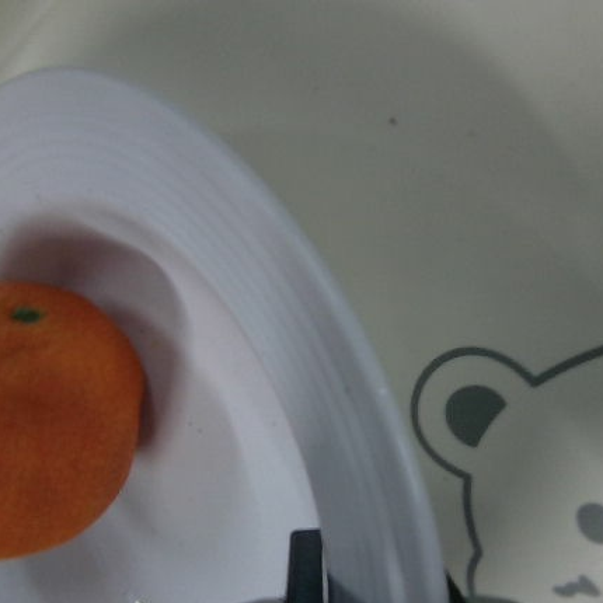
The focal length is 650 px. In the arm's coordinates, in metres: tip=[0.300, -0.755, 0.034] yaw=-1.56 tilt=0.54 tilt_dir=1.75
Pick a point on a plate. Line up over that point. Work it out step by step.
Plate: at (79, 185)
Where the gripper would land: (403, 524)
Gap right in the image ≈ -0.051 m
Gap up in the image ≈ 0.094 m
Image right, in the arm's axes = (cos(yaw), sin(yaw)) = (cos(-1.56), sin(-1.56)) = (0.011, -1.000)
Image up, in the arm's axes = (-sin(yaw), cos(yaw)) = (1.000, 0.011)
Move = gap right × image right + gap up × image up = -0.051 × (0.011, -1.000) + 0.094 × (1.000, 0.011) = (0.093, 0.052) m
New position = tip + move = (0.300, -0.755) + (0.093, 0.052) = (0.393, -0.703) m
Length of the move = √(0.093² + 0.052²) = 0.107 m
Lined up before the move (within 0.02 m)? 0.107 ≥ 0.02, so no
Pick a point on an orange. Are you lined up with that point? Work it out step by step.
Orange: at (10, 384)
Where the gripper would land: (403, 524)
Gap right in the image ≈ -0.066 m
Gap up in the image ≈ 0.050 m
Image right, in the arm's axes = (cos(yaw), sin(yaw)) = (cos(-1.56), sin(-1.56)) = (0.011, -1.000)
Image up, in the arm's axes = (-sin(yaw), cos(yaw)) = (1.000, 0.011)
Move = gap right × image right + gap up × image up = -0.066 × (0.011, -1.000) + 0.050 × (1.000, 0.011) = (0.049, 0.067) m
New position = tip + move = (0.300, -0.755) + (0.049, 0.067) = (0.349, -0.688) m
Length of the move = √(0.049² + 0.067²) = 0.083 m
Lined up (within 0.02 m)? 0.083 ≥ 0.02, so no
